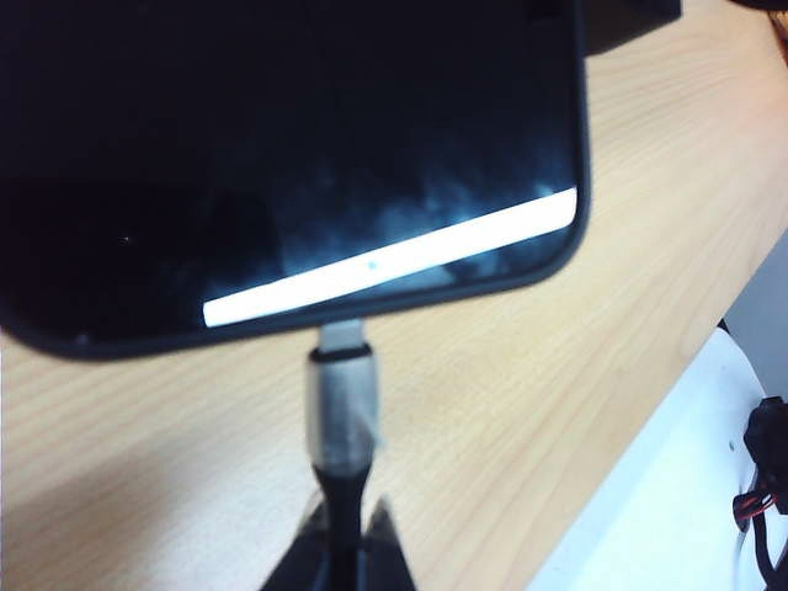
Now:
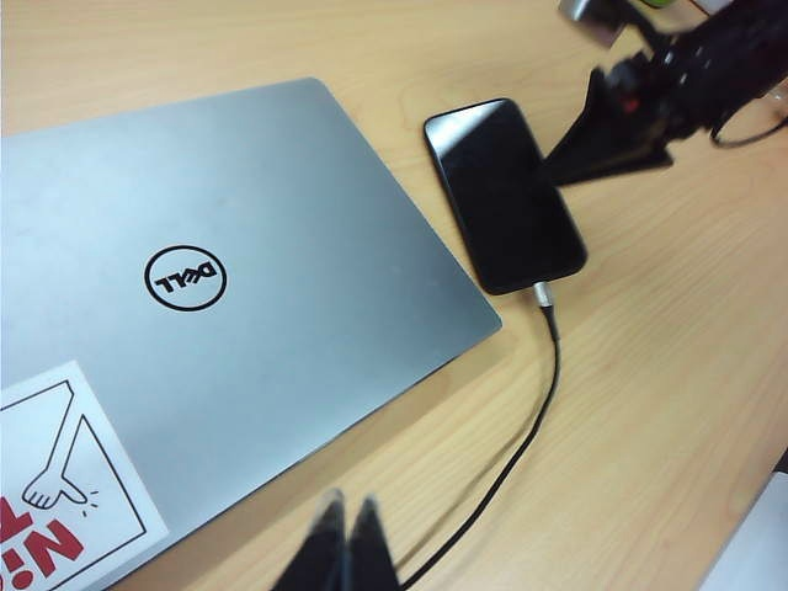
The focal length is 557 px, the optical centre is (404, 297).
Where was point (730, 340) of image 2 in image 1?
[698, 173]
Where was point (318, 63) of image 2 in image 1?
out of view
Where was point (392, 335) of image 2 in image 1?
out of view
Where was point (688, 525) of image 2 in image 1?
[643, 354]
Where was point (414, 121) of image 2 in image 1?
out of view
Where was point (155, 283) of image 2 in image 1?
out of view
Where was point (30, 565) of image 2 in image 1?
out of view
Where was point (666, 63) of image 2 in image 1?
out of view
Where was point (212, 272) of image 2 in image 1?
out of view
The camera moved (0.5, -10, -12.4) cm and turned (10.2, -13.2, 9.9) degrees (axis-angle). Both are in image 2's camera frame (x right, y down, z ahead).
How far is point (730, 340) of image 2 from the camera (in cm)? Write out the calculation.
In image 1: (698, 173)
Lens distortion: small
Without the rotation = (698, 173) rotated by (-10.2, 13.2, -9.9) degrees = (851, 196)
Parallax in y = 196 - 340 = -144 px
Pixels from centre = 196 - 297 = -101 px
Depth = (focal length * move down - pixels from centre * move ahead) / parallax = (557 * (-10) - (-101) * (-12.4)) / (-144) = (-5570 - 1252.4) / (-144) = -6822.4 / (-144) = 47.4 cm
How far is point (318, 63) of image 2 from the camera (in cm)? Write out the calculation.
In image 1: out of view, so can't triangulate
Estimated depth ≈ 45.2 cm
